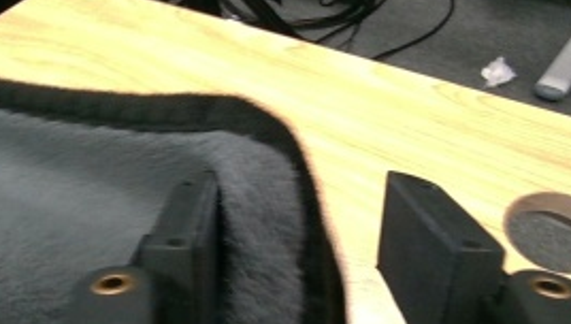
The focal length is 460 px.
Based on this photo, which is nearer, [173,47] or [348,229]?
[348,229]

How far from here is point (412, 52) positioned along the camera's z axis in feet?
4.43

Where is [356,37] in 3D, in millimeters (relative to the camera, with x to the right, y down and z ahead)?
(214, -374, 1438)

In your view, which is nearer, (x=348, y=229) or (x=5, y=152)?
(x=5, y=152)

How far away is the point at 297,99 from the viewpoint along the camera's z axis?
0.33 m

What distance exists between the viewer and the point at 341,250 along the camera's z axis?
0.24m

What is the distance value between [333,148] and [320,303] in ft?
0.69

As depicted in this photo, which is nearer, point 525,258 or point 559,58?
point 525,258

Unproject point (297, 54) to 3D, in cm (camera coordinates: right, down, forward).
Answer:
(0.9, -8.3, 36.8)

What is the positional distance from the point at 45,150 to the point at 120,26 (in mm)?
327

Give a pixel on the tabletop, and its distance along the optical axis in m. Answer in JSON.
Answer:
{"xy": [557, 229], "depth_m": 0.237}

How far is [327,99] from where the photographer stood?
32.8cm

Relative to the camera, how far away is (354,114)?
1.029ft

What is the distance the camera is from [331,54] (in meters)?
0.36

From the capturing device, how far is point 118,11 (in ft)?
1.52

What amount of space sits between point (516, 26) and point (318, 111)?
127.1cm

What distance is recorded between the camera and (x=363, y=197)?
267mm

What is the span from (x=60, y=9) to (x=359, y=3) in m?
1.20
